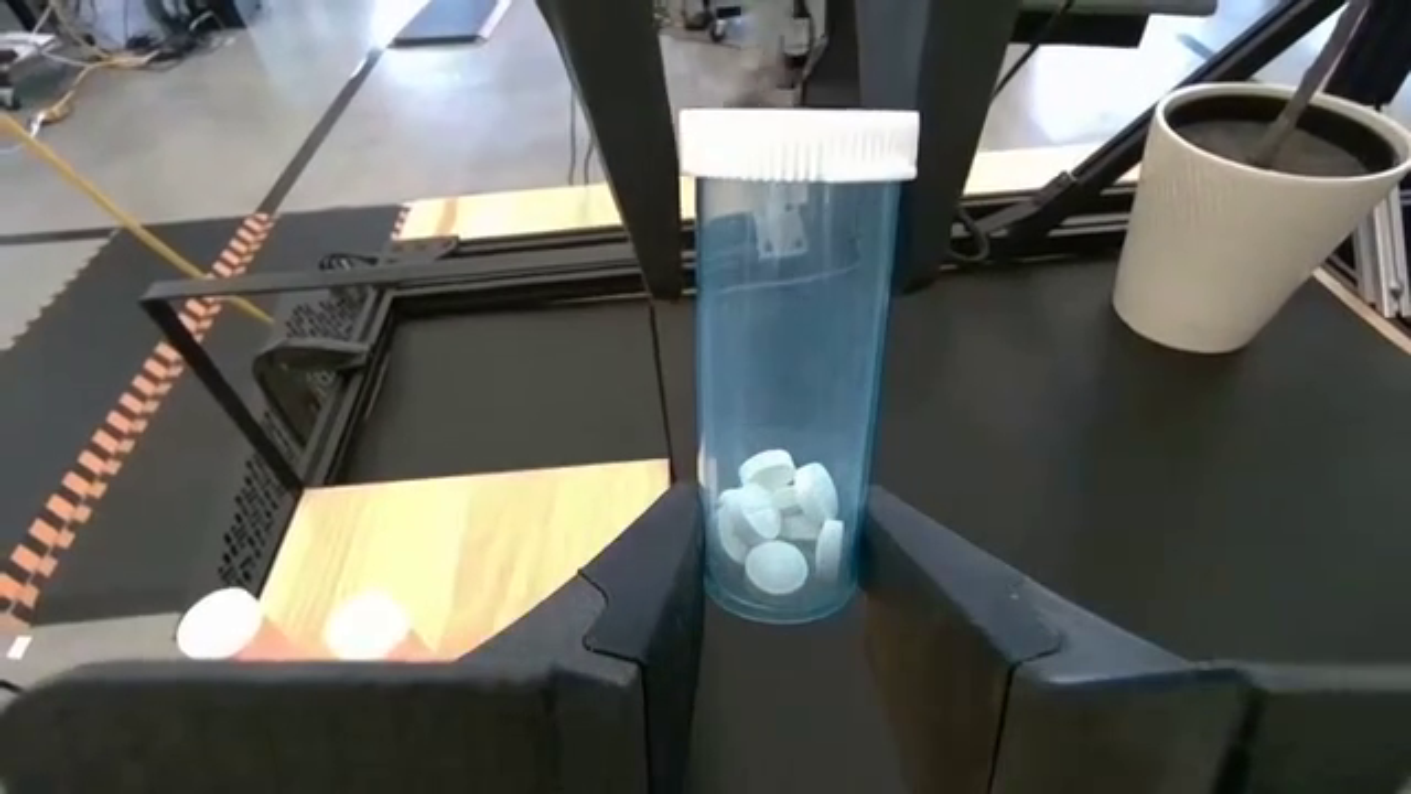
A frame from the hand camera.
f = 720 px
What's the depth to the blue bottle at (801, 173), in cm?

I'd estimate 8.0 cm.

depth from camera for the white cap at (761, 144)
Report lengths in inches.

3.1 in.

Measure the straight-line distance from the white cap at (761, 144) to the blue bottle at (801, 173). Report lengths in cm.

That's roughly 0.5 cm.

